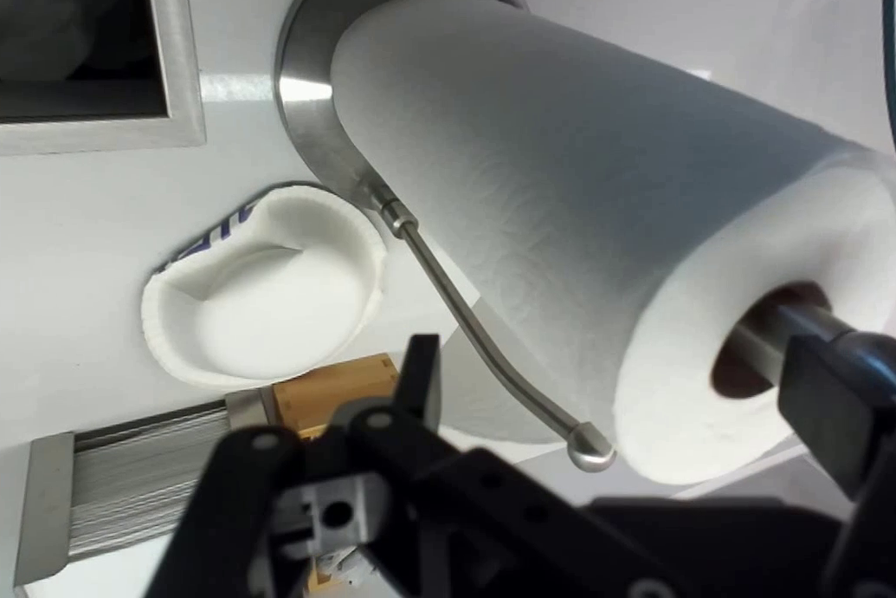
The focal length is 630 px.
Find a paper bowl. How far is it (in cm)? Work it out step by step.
Position in the image: (278, 294)
Edges: (168, 373), (369, 222)
Size in the image = √((369 − 168)² + (373 − 222)²) = 251 px
Real size ≈ 15.8 cm
Distance = focal length × real size ÷ size in the image = 630 × 15.8 ÷ 251 = 39.7 cm
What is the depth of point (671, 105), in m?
0.18
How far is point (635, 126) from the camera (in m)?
0.18
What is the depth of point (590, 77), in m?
0.21
